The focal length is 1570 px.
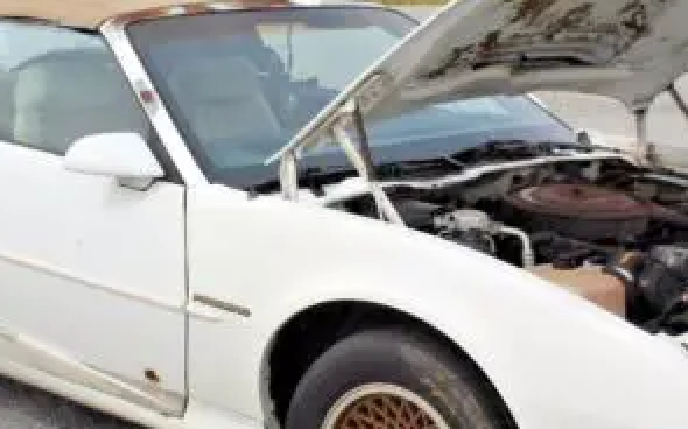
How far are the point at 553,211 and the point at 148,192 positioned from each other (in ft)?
3.73

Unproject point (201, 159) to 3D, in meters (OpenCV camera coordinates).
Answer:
(-0.39, -0.15, 4.35)

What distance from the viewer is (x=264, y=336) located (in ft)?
13.3

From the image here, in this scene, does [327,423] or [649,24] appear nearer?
[327,423]

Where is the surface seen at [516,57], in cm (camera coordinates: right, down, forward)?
(51, -47, 463)

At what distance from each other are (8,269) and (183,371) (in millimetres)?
759

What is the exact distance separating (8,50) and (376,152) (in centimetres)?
131

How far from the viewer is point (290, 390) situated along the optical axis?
4214mm

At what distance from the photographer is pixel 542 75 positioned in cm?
488

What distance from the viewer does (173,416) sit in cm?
435

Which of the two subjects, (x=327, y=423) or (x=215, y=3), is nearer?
(x=327, y=423)

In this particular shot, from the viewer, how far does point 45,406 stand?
17.3 feet

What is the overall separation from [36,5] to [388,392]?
79.3 inches

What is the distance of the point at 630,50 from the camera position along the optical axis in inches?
199

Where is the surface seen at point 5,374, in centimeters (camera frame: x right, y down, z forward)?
(-106, 50, 494)

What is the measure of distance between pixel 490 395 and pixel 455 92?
1.22 meters

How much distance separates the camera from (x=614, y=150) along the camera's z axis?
17.8ft

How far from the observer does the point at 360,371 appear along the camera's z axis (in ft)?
12.5

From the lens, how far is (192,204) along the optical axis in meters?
4.24

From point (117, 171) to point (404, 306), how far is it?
0.98m
